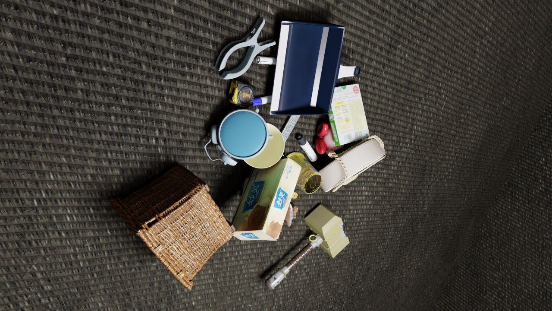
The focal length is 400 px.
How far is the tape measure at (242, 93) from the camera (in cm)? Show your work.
Opposite edges: (228, 90), (254, 98)
True span: about 6.5 cm
Span in pixels = sqrt((254 - 228)^2 + (98 - 90)^2) = 27 px
Distance = focal length * true span / span in pixels = 400 * 6.5 / 27 = 96.3 cm
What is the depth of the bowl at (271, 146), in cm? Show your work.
Opposite edges: (278, 129), (255, 168)
True span: about 11.9 cm
Span in pixels = sqrt((278 - 255)^2 + (168 - 129)^2) = 45 px
Distance = focal length * true span / span in pixels = 400 * 11.9 / 45 = 105.8 cm
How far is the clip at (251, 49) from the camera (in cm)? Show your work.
Opposite edges: (215, 65), (265, 23)
True span: about 15.0 cm
Span in pixels = sqrt((265 - 215)^2 + (65 - 23)^2) = 65 px
Distance = focal length * true span / span in pixels = 400 * 15.0 / 65 = 92.3 cm
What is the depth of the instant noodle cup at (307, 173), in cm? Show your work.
Opposite edges: (287, 155), (317, 190)
True span: about 13.7 cm
Span in pixels = sqrt((317 - 287)^2 + (190 - 155)^2) = 46 px
Distance = focal length * true span / span in pixels = 400 * 13.7 / 46 = 119.1 cm
